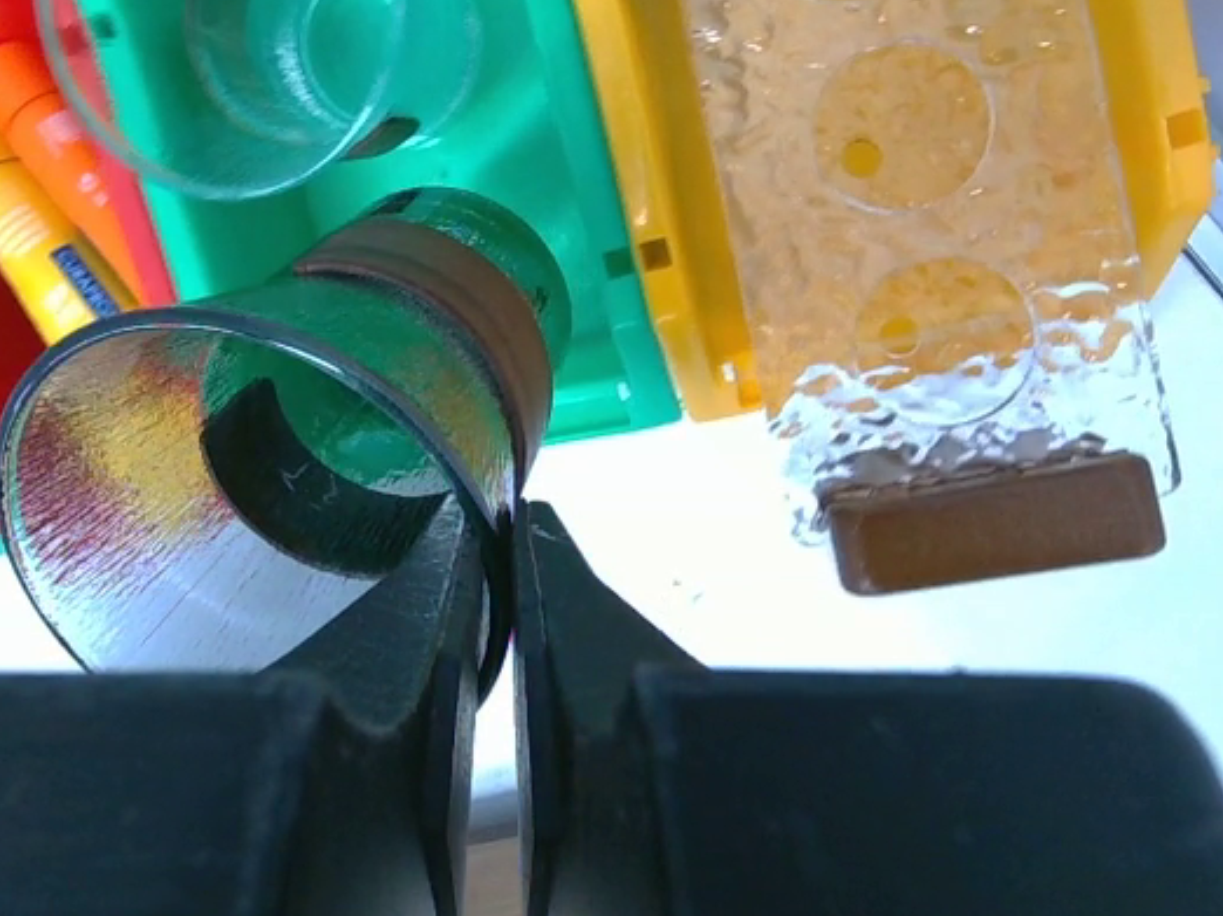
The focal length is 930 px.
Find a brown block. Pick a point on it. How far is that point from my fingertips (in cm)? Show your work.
Where the fingertips would meet: pixel (494, 516), depth ~ 14.9 cm
Brown block: pixel (987, 523), depth ~ 17.5 cm
Forward = object depth - fingertip depth = 17.5 - 14.9 = 2.6 cm
Right of the fingertips ~ 9.3 cm
Down from the fingertips ~ 0.5 cm
Total distance = sqrt(forward**2 + right**2 + down**2) = sqrt(2.6**2 + 9.3**2 + 0.5**2) = 9.7 cm
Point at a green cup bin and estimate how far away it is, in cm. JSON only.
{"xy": [542, 146], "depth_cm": 29.1}
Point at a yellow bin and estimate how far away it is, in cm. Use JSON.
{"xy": [666, 134], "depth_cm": 21.2}
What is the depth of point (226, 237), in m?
0.254
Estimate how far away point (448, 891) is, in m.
0.078
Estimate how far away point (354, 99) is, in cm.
29.2
